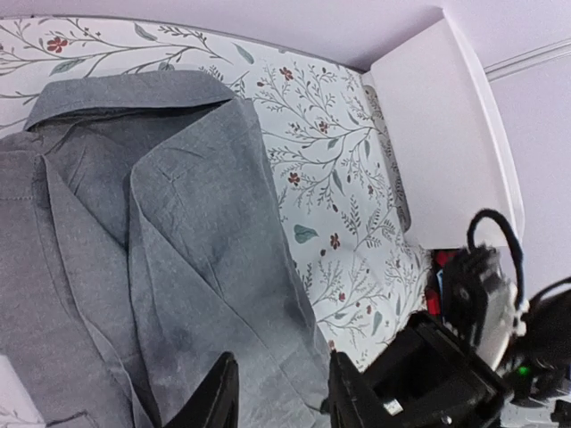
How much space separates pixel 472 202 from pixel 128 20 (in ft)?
1.390

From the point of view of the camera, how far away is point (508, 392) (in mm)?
122

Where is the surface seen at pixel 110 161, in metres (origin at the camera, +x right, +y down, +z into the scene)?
(-0.106, -0.030, 0.165)

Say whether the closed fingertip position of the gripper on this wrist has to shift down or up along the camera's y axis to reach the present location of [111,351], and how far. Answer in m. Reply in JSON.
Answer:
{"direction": "down", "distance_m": 0.032}

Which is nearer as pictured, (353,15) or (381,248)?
(353,15)

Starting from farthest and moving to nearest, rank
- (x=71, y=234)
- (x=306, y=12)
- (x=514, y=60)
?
(x=514, y=60), (x=306, y=12), (x=71, y=234)

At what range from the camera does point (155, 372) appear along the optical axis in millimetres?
156

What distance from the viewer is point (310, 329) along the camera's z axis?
0.243m

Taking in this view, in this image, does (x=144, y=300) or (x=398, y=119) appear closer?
(x=144, y=300)

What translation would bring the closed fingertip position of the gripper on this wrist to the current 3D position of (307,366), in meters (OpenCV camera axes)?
(0.020, 0.080, 0.140)

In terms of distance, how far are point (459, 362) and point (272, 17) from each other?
35.2 centimetres

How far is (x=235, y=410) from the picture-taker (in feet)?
0.280

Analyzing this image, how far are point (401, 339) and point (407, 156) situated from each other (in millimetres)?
297

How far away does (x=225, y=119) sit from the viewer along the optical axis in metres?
0.190

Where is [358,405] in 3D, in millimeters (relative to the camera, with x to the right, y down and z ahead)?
(18, 47, 61)

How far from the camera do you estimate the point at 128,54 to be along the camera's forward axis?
20.0cm

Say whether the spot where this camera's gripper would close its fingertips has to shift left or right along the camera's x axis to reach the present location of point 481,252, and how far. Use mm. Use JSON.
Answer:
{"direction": "right", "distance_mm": 95}

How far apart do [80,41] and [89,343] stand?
0.214 metres

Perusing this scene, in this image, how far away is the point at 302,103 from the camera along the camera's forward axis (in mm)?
328

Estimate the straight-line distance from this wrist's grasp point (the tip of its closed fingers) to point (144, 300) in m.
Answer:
0.100

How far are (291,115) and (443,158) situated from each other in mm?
208

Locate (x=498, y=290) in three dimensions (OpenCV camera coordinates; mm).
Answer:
(106, 39, 120)

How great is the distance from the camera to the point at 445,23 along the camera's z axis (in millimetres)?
302

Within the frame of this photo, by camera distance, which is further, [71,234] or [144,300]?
[144,300]

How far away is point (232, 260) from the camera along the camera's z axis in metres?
0.193

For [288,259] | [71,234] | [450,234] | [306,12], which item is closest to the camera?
[71,234]

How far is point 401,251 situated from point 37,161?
1.407ft
